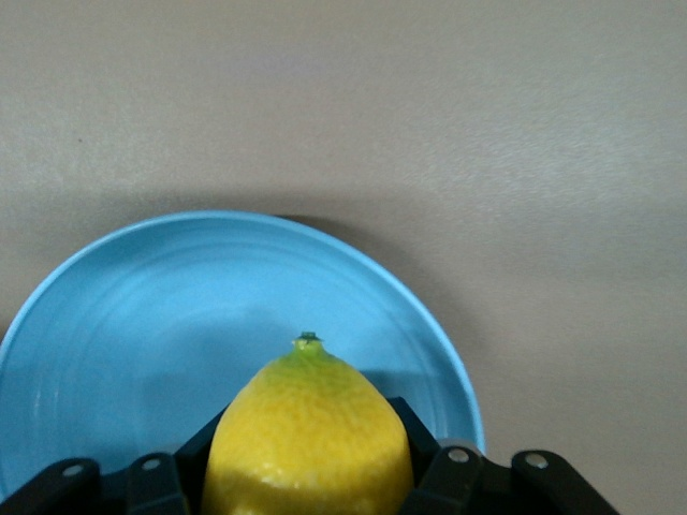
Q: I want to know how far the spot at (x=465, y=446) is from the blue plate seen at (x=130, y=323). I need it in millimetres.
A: 141 mm
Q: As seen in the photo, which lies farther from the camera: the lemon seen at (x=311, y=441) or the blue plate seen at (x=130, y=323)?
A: The blue plate
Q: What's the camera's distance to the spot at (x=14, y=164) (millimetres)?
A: 179 mm
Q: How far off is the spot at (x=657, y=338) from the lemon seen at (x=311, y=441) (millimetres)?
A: 158 mm
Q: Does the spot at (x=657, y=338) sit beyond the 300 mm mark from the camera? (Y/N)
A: N
